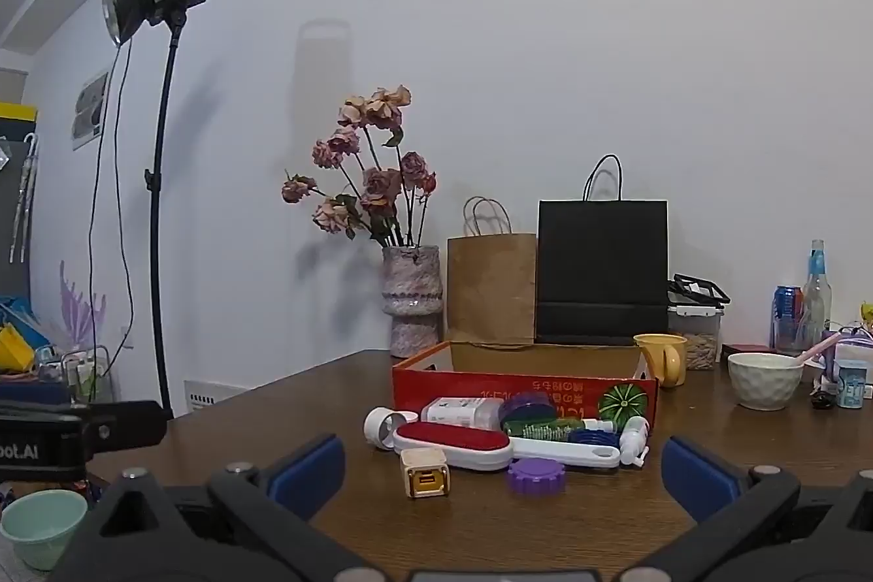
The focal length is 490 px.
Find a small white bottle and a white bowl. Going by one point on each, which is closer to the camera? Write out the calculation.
Small white bottle: at (479, 413), depth ≈ 52.8 cm
White bowl: at (766, 381), depth ≈ 60.0 cm
Depths: 52.8 < 60.0
Closer to the camera: small white bottle
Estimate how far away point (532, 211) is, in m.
1.04
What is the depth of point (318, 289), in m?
1.20
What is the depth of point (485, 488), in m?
0.43
